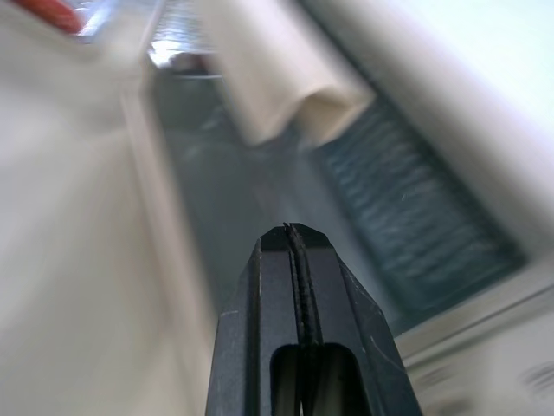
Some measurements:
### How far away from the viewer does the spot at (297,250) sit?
~7.3cm

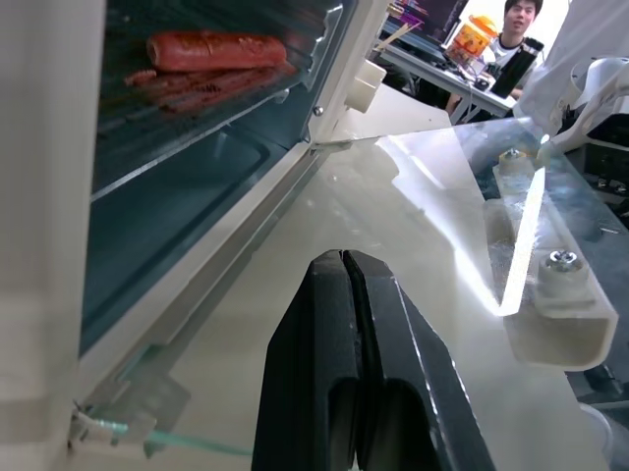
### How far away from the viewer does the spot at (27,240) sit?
~7.4cm

